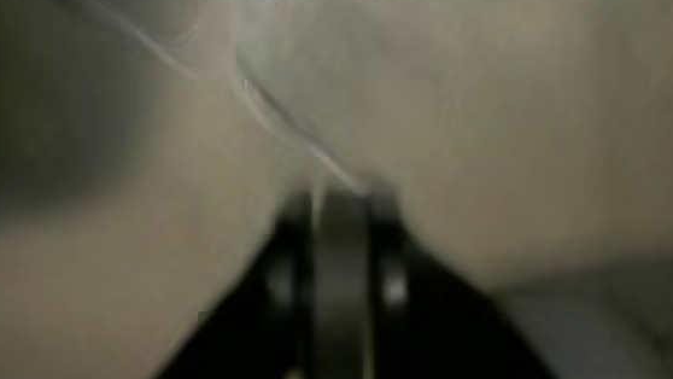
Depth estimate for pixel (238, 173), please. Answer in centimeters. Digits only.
26.3
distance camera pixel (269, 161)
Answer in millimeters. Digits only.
260
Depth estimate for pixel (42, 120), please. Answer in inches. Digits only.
10.1
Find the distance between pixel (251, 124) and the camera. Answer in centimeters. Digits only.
25.3
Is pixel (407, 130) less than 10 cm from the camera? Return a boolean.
False
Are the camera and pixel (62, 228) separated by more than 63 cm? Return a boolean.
False
